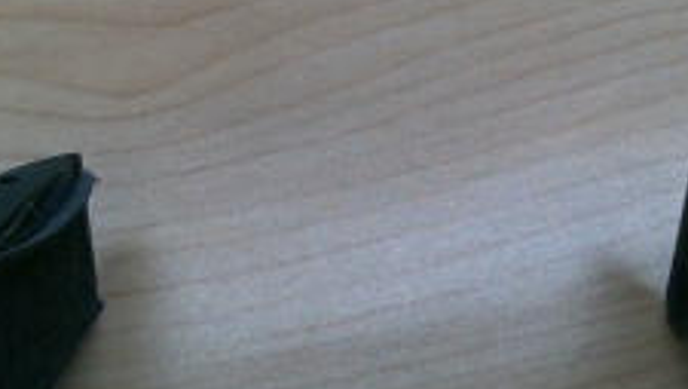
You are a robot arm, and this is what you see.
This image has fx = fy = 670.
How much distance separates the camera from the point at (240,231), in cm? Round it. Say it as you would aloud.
eleven centimetres
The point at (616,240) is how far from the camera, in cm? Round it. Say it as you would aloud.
eleven centimetres
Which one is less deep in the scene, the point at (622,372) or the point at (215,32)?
the point at (622,372)
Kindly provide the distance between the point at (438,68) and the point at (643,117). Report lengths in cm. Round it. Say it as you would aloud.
four centimetres
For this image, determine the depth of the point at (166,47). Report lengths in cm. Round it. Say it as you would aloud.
twelve centimetres
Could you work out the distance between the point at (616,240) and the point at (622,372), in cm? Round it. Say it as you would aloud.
two centimetres
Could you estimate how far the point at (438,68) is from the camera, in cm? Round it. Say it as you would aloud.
twelve centimetres
